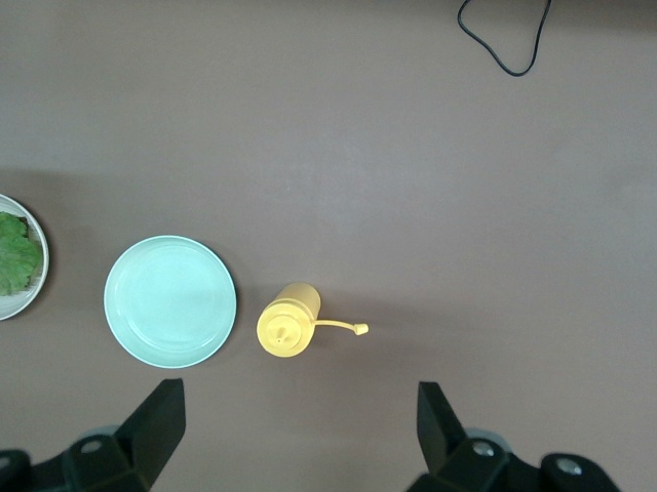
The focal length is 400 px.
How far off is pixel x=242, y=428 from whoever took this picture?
614 mm

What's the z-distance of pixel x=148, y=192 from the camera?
601 mm

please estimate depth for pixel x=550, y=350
593 mm

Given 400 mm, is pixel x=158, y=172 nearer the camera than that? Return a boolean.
False

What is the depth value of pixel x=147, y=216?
602 mm

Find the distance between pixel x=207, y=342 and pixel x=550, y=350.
515 mm

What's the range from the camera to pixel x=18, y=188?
606 mm

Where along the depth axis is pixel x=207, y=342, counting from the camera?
594 mm

